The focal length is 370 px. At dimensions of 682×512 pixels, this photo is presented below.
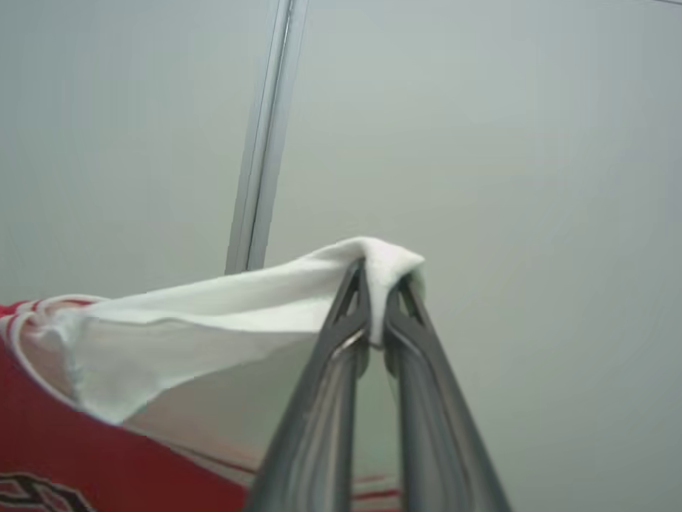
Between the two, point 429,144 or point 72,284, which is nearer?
point 429,144

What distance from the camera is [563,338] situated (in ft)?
2.028

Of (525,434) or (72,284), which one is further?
(72,284)

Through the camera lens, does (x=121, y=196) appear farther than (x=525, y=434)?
Yes

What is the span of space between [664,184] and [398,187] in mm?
491

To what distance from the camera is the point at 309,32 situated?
0.689 metres

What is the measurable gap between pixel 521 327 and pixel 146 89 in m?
0.837

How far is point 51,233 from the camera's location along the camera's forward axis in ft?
2.421

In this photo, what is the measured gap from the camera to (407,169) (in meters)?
0.661

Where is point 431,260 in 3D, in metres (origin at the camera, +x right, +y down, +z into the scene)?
(0.164, 0.008, 0.650)

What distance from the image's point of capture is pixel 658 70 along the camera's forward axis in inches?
23.37

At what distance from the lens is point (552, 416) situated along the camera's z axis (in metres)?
0.620

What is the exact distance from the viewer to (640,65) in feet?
1.964

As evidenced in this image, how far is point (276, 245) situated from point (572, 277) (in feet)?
1.795

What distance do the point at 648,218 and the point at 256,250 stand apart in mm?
726

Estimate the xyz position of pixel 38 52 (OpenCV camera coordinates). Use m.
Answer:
(-0.601, -0.404, 0.749)

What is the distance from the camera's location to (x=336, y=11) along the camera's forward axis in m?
0.682
